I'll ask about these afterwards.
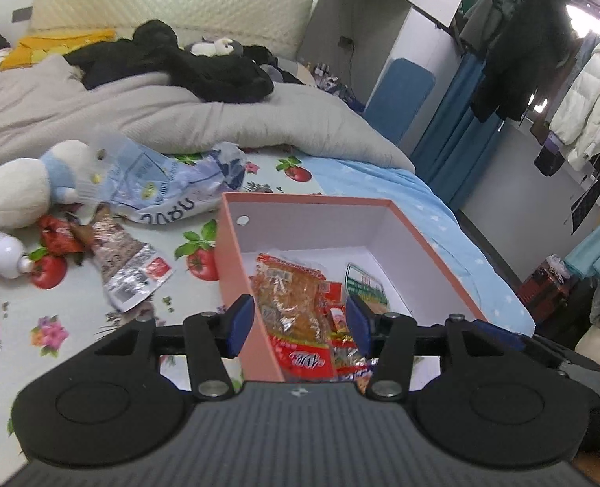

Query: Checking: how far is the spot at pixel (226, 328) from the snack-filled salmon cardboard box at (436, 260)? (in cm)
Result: 40.7 cm
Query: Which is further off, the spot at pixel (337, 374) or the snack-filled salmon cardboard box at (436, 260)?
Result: The snack-filled salmon cardboard box at (436, 260)
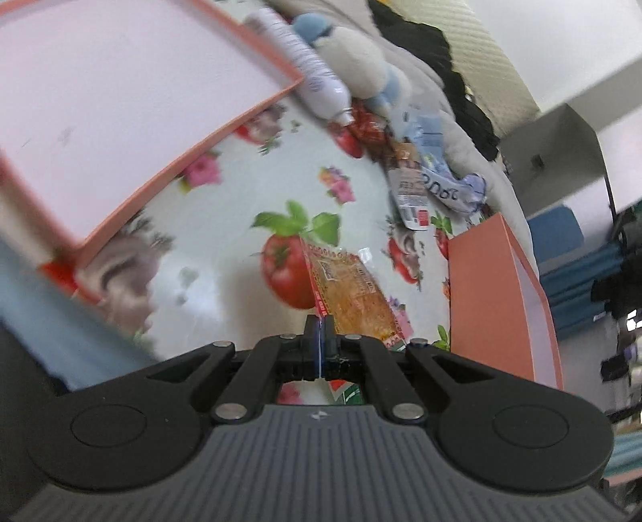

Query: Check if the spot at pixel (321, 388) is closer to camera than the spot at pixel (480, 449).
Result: No
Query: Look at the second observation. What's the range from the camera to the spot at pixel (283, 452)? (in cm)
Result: 4.8 cm
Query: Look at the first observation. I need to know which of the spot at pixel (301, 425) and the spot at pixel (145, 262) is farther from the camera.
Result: The spot at pixel (145, 262)
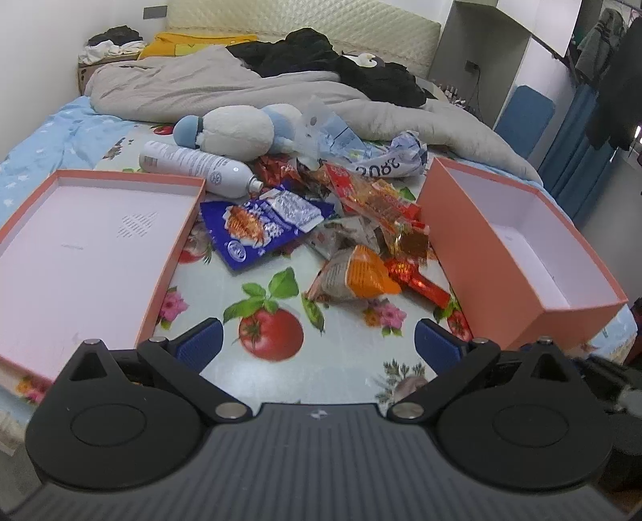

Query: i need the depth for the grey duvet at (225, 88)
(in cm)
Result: 65.4 cm
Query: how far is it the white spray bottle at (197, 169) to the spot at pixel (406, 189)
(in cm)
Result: 41.5 cm
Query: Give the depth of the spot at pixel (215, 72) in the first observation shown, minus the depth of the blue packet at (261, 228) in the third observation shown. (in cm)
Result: 35.6 cm
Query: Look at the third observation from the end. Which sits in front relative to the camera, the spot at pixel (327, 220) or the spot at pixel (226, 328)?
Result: The spot at pixel (226, 328)
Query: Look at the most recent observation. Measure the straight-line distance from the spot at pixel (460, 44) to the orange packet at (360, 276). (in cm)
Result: 226.2 cm
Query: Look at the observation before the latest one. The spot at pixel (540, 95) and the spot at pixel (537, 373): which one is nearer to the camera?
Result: The spot at pixel (537, 373)
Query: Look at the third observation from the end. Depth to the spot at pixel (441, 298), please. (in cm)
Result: 42.1 cm
